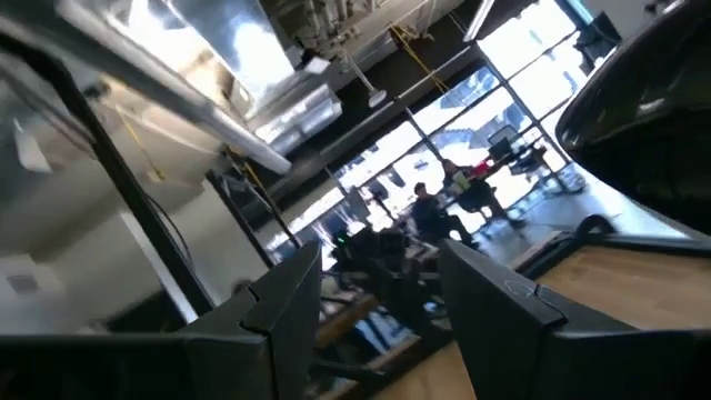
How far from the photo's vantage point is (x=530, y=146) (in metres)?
4.479

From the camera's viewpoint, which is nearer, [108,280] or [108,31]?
[108,31]

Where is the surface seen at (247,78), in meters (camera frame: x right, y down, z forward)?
(-0.817, -0.940, 2.787)

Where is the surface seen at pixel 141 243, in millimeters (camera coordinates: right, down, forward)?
(-2037, 422, 3465)

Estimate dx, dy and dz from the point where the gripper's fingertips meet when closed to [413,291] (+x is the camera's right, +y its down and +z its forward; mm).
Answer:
(97, 143, 529)

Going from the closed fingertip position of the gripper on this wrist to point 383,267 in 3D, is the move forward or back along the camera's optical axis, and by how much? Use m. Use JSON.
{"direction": "forward", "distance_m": 0.498}

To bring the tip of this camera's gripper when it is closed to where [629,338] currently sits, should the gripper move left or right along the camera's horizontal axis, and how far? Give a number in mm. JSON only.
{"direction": "right", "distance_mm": 24}

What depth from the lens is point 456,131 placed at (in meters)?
4.619

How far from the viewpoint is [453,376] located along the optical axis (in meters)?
0.603

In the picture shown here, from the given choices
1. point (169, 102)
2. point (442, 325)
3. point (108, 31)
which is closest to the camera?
point (442, 325)

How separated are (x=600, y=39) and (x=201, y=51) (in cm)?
374.5

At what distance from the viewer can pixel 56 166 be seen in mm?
2803

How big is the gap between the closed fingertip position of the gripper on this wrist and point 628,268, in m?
0.608

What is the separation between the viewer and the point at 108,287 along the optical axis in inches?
133.83

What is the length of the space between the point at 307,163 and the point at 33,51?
3.880 m

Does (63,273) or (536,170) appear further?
(536,170)

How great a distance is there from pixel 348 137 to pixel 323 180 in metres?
0.637

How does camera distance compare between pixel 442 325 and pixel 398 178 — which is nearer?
pixel 442 325

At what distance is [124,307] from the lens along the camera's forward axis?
3.293 meters

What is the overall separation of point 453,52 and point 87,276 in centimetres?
481.6

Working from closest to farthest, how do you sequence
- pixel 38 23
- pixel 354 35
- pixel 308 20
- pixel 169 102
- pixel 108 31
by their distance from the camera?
pixel 38 23, pixel 108 31, pixel 169 102, pixel 308 20, pixel 354 35

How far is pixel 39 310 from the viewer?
10.457 ft

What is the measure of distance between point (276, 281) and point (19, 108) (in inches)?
119.44

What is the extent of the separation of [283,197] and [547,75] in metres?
3.722

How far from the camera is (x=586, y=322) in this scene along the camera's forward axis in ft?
0.200

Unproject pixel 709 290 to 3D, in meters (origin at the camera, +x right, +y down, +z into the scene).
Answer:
(0.405, 0.103, 0.408)

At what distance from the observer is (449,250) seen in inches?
3.92
